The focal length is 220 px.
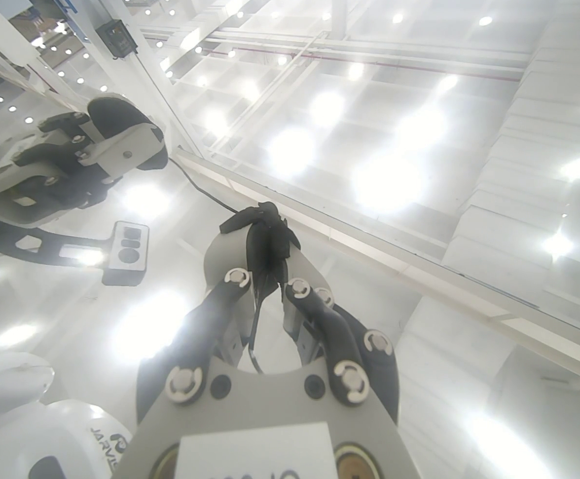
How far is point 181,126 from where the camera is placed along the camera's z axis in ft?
17.59

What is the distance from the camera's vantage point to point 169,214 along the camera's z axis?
4.90 metres

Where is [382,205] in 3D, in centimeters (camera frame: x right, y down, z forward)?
(193.2, -72.9, 474.2)

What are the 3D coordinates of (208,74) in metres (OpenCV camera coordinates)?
(-2.259, -4.564, 5.668)

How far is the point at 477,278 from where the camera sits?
14.279ft

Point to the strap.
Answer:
(201,191)

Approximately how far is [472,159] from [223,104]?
5.83m

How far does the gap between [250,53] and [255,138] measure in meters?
2.51

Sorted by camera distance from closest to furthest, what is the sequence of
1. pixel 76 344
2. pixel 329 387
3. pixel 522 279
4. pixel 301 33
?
pixel 329 387 < pixel 76 344 < pixel 522 279 < pixel 301 33

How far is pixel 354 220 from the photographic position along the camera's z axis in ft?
15.89

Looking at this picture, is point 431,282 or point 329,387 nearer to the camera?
point 329,387

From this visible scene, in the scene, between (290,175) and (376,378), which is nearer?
(376,378)

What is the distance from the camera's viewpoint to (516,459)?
11.508ft

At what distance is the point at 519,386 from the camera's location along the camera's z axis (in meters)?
3.99

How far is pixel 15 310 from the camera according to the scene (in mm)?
3561

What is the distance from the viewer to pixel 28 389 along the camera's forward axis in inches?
13.31

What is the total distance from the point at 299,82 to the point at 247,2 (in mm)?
3025

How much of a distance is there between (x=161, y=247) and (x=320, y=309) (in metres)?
5.38
